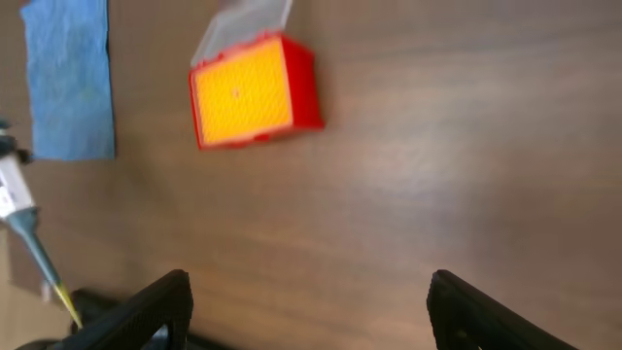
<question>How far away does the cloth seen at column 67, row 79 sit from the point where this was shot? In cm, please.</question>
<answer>Close to 56.9 cm.</answer>
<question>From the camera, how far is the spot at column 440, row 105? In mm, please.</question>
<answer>Close to 267 mm.</answer>
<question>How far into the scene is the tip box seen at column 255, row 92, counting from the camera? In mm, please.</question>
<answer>Maybe 296 mm.</answer>
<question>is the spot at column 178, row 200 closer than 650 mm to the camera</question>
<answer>Yes</answer>
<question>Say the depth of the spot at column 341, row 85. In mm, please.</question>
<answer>Looks like 311 mm.</answer>
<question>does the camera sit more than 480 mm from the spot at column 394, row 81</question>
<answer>No</answer>
